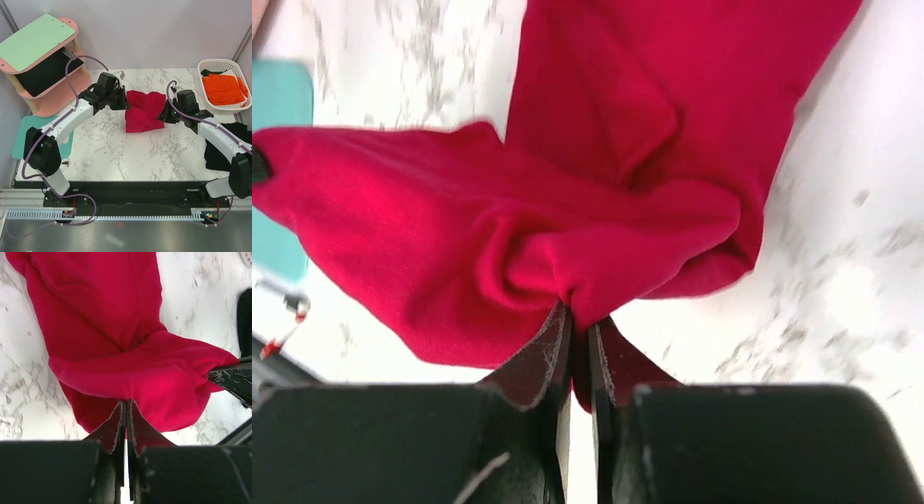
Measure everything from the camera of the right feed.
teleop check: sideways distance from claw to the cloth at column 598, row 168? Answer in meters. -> right 0.011
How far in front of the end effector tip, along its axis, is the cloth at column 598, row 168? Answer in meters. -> 0.129
